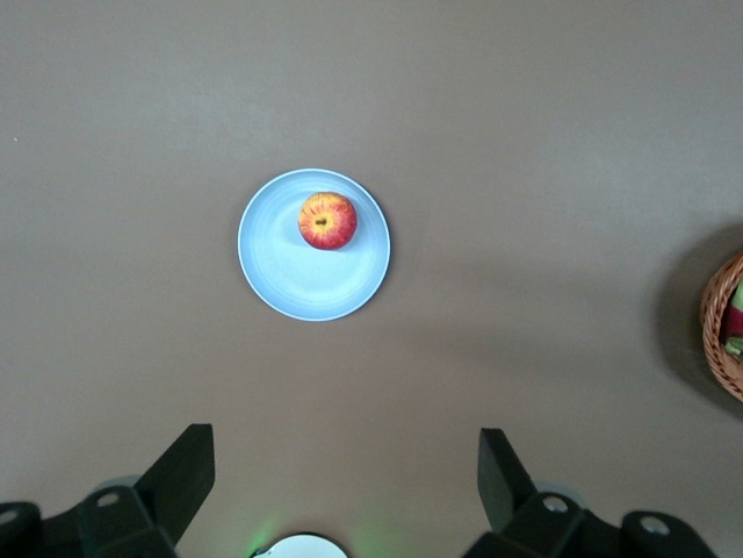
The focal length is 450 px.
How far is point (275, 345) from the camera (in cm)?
64.0
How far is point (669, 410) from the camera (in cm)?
64.7
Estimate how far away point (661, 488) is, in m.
0.672
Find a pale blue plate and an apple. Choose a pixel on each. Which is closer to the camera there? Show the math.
Pale blue plate: pixel (310, 284), depth ≈ 61.5 cm
Apple: pixel (326, 221), depth ≈ 54.3 cm
Comparison: 54.3 < 61.5
Closer to the camera: apple
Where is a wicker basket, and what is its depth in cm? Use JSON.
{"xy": [721, 287], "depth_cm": 55.6}
